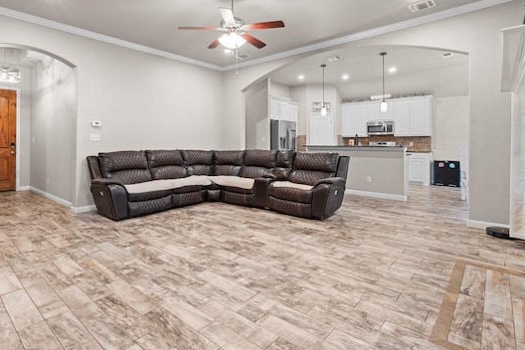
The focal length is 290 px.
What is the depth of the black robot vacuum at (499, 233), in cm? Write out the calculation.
Endpoints: (485, 230), (509, 233)
Actual size ≈ 29.3 cm
Apparent size = √((509 − 485)² + (233 − 230)²) = 24 px
Distance from the camera = focal length × actual size / apparent size = 290 × 29.3 / 24 = 354.0 cm
